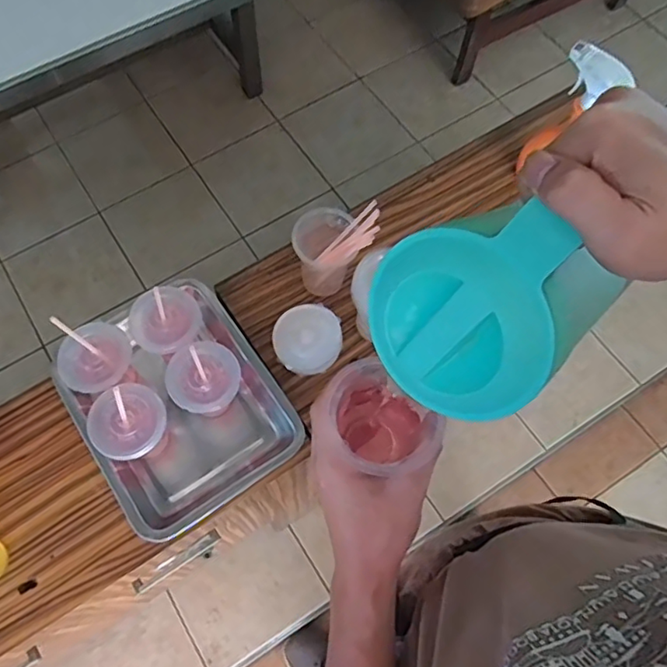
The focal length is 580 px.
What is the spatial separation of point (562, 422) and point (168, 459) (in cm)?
97.0

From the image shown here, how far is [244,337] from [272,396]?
3.77 inches

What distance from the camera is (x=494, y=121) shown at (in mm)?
1707

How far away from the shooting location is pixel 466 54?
168.5cm

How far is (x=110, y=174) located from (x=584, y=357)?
136.1 cm

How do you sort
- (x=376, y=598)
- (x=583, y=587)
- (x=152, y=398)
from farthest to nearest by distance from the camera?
(x=152, y=398) > (x=376, y=598) > (x=583, y=587)

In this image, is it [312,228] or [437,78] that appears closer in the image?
[312,228]

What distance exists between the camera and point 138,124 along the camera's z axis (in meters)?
1.69

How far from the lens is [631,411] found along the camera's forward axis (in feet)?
4.95

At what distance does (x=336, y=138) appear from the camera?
67.62 inches

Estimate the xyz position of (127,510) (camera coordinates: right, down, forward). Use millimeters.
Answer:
(-255, 218, 689)

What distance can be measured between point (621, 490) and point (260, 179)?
1.21 metres

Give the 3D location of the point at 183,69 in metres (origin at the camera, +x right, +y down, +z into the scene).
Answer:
(-0.445, -0.775, 1.700)

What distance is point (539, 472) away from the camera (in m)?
1.47

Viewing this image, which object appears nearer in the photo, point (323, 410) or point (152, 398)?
point (323, 410)

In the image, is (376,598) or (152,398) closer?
(376,598)

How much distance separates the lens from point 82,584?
691 millimetres

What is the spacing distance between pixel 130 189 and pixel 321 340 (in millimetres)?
1087

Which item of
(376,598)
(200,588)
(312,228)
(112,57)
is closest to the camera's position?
(376,598)

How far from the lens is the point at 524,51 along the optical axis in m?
1.92

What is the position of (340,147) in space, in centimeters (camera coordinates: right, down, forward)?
(1.7, -53.7, 170.1)

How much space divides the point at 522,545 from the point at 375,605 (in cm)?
11.5

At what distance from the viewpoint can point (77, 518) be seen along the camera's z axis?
28.51 inches
